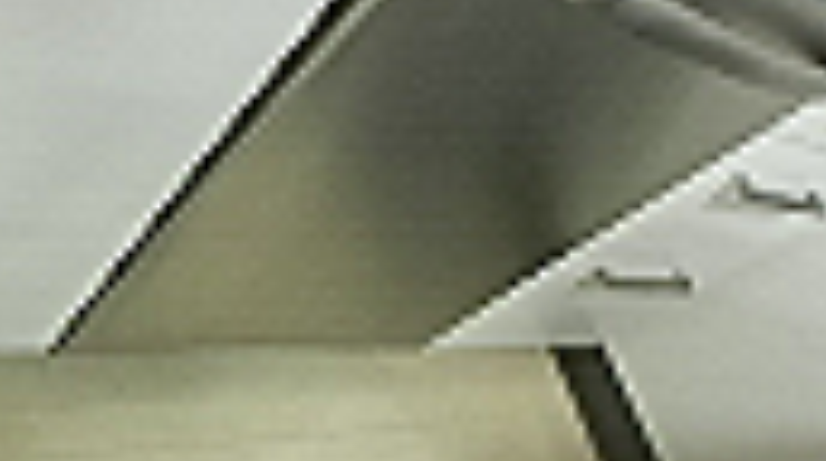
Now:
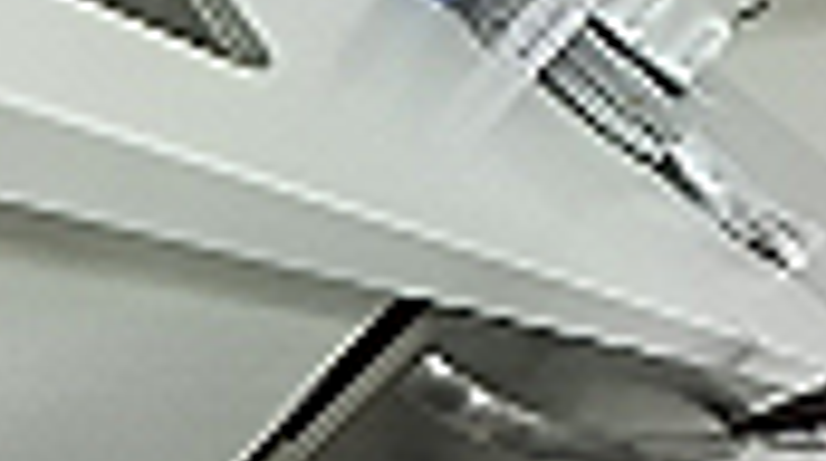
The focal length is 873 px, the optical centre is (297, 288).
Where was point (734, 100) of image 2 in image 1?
out of view
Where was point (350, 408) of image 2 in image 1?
out of view
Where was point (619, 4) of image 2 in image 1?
out of view
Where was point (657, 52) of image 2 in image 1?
out of view
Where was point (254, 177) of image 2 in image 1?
out of view
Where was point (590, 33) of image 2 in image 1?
out of view
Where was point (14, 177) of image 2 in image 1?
out of view
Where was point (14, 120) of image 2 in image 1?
out of view
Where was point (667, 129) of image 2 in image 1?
out of view
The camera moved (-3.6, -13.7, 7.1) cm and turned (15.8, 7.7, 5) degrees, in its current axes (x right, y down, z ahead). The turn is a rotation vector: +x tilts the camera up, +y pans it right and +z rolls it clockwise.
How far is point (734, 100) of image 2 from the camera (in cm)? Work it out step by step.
Same point in image 1: out of view, so can't triangulate
Depth ≈ 142.8 cm
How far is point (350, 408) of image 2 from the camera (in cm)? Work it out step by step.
Same point in image 1: out of view, so can't triangulate
Depth ≈ 54.7 cm
